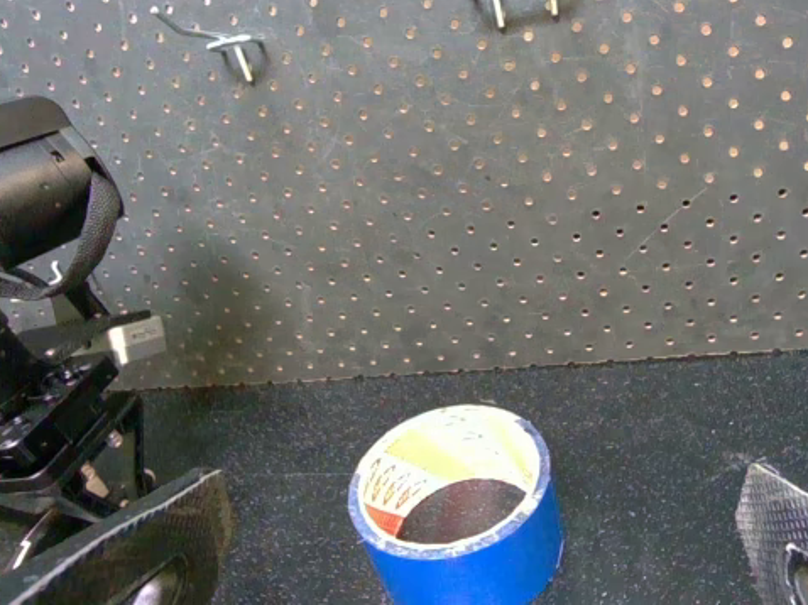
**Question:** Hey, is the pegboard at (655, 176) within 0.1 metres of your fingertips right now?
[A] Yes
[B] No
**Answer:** [B]

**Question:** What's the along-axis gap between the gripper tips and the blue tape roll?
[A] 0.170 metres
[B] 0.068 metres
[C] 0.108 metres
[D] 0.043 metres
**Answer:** [B]

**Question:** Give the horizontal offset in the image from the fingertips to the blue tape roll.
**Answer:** Right 0.002 metres

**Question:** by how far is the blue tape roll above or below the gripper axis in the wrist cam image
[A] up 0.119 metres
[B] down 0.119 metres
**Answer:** [B]

